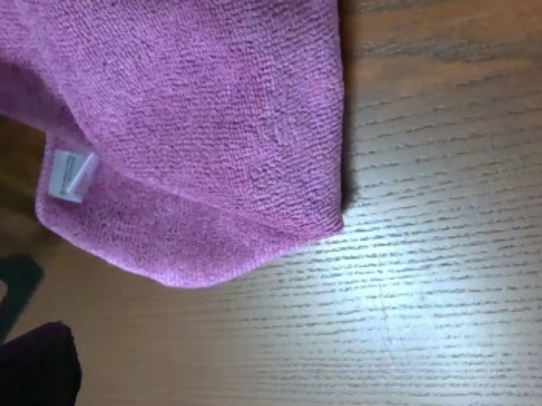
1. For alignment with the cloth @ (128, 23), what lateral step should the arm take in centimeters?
Left 5.7cm.
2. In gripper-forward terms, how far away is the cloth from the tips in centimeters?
8.4cm.
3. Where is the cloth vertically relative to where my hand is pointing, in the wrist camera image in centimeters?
Up 5.2cm.
